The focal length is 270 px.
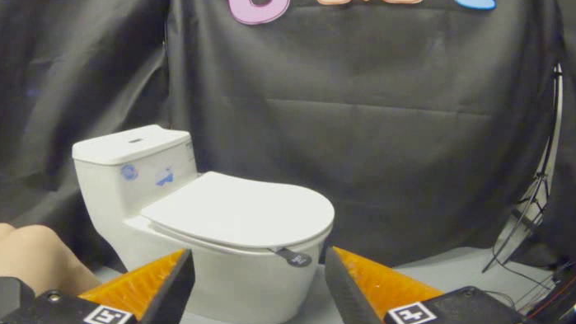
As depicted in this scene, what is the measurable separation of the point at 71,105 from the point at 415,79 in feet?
2.956

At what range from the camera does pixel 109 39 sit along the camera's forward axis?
0.537m

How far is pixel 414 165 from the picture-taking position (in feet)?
2.275

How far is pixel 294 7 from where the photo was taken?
0.653m

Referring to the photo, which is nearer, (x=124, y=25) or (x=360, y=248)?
(x=124, y=25)

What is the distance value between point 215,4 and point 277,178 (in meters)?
0.684

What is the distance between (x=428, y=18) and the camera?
1.863ft

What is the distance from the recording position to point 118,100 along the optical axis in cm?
60.2

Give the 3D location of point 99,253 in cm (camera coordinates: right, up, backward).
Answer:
(-57.0, -34.9, -62.1)

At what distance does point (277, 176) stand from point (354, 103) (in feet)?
1.094

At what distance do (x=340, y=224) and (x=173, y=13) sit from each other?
0.973 m

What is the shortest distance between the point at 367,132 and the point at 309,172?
21.3 centimetres

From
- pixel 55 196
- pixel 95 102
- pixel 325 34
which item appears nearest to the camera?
pixel 55 196

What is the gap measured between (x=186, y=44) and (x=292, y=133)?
481mm

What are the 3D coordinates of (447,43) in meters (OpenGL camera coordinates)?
(0.461, 0.364, -0.576)

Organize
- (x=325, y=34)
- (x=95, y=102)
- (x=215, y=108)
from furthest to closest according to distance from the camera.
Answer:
(x=215, y=108)
(x=325, y=34)
(x=95, y=102)

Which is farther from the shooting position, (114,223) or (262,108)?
(262,108)

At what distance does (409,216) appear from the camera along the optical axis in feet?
2.409

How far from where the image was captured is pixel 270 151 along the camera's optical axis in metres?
0.786

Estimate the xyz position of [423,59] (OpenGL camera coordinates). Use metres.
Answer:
(0.381, 0.309, -0.611)

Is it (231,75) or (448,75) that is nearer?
(448,75)

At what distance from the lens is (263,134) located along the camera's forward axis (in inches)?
30.68

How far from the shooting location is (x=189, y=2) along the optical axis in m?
0.710
